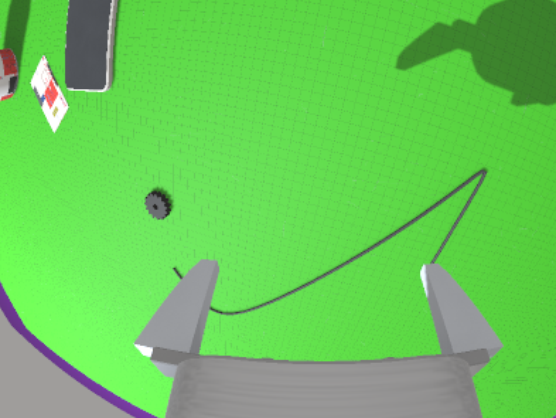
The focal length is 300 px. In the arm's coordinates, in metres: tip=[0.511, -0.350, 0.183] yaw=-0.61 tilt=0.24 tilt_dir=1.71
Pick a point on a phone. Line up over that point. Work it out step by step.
Phone: pixel (94, 14)
Where the gripper would land: (342, 173)
Gap right in the picture ≈ -0.239 m
Gap up in the picture ≈ 0.149 m
Picture right, in the arm's axes = (cos(yaw), sin(yaw)) = (cos(-0.61), sin(-0.61)) = (0.820, -0.573)
Picture up, in the arm's axes = (-sin(yaw), cos(yaw)) = (0.573, 0.820)
Move = gap right × picture right + gap up × picture up = -0.239 × (0.820, -0.573) + 0.149 × (0.573, 0.820) = (-0.111, 0.259) m
New position = tip + move = (0.511, -0.350) + (-0.111, 0.259) = (0.400, -0.091) m
Length of the move = √((-0.111)² + 0.259²) = 0.282 m
Lined up to begin with (within 0.02 m)? 0.282 ≥ 0.02, so no
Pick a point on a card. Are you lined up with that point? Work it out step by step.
Card: pixel (48, 94)
Where the gripper would land: (342, 173)
Gap right in the picture ≈ -0.349 m
Gap up in the picture ≈ 0.078 m
Picture right, in the arm's axes = (cos(yaw), sin(yaw)) = (cos(-0.61), sin(-0.61)) = (0.820, -0.573)
Picture up, in the arm's axes = (-sin(yaw), cos(yaw)) = (0.573, 0.820)
Move = gap right × picture right + gap up × picture up = -0.349 × (0.820, -0.573) + 0.078 × (0.573, 0.820) = (-0.241, 0.264) m
New position = tip + move = (0.511, -0.350) + (-0.241, 0.264) = (0.270, -0.086) m
Length of the move = √((-0.241)² + 0.264²) = 0.357 m
Lined up (within 0.02 m)? 0.357 ≥ 0.02, so no
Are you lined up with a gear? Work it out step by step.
Gear: pixel (157, 204)
Where the gripper would land: (342, 173)
Gap right in the picture ≈ -0.177 m
Gap up in the picture ≈ -0.044 m
Picture right, in the arm's axes = (cos(yaw), sin(yaw)) = (cos(-0.61), sin(-0.61)) = (0.820, -0.573)
Picture up, in the arm's axes = (-sin(yaw), cos(yaw)) = (0.573, 0.820)
Move = gap right × picture right + gap up × picture up = -0.177 × (0.820, -0.573) + (-0.044) × (0.573, 0.820) = (-0.170, 0.065) m
New position = tip + move = (0.511, -0.350) + (-0.170, 0.065) = (0.341, -0.285) m
Length of the move = √((-0.170)² + 0.065²) = 0.182 m
Lined up (within 0.02 m)? 0.182 ≥ 0.02, so no
